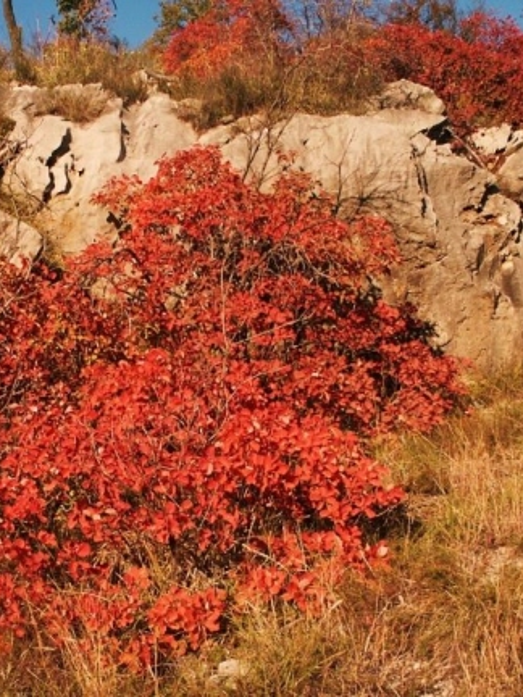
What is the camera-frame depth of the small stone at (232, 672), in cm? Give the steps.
Edge pixels: (213, 671), (248, 671)
Physical span parallel to the image plane ≈ 17.7 cm
Apparent span = 248 - 213 = 35 px
Focal length ≈ 770 px
Distance = focal length × physical span / apparent span = 770 × 17.7 / 35 = 389.4 cm
